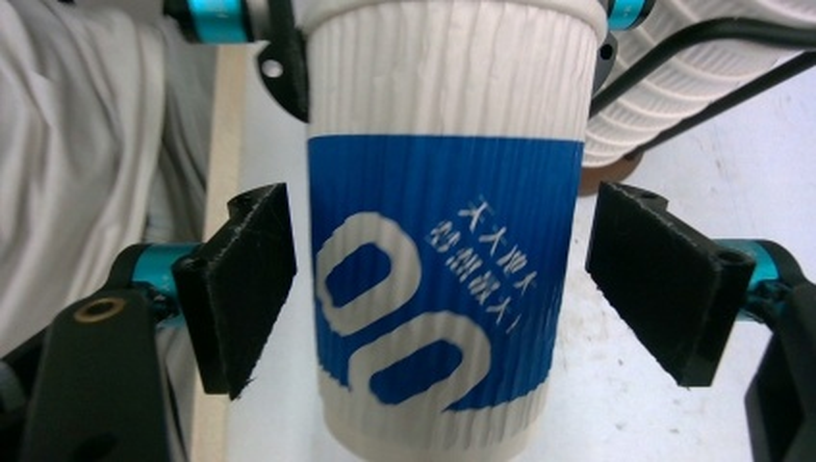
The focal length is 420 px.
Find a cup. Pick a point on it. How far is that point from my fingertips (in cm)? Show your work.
Where the fingertips would meet: pixel (441, 254), depth ≈ 11.2 cm
Cup: pixel (451, 81), depth ≈ 6.5 cm
Ahead = object depth - fingertip depth = 6.5 - 11.2 = -4.7 cm
Right of the fingertips ≈ -0.2 cm
Down from the fingertips ≈ -3.0 cm
Distance = √(ahead² + right² + down²) = √((-4.7)² + (-0.2)² + (-3.0)²) = 5.6 cm
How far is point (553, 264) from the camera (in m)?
0.081
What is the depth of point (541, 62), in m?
0.067
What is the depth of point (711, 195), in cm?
26.4
